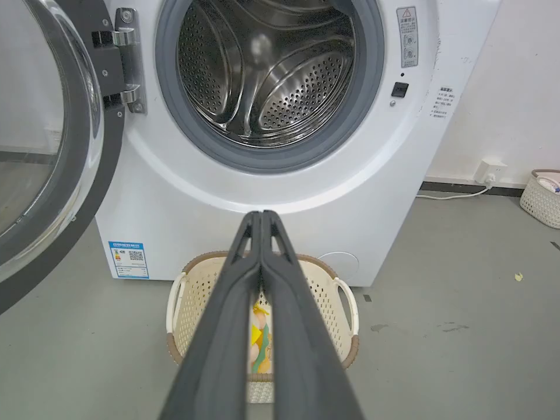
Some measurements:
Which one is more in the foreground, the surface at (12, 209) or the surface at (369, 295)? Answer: the surface at (12, 209)
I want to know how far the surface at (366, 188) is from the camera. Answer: 20.8 inches
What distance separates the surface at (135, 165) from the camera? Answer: 18.2 inches
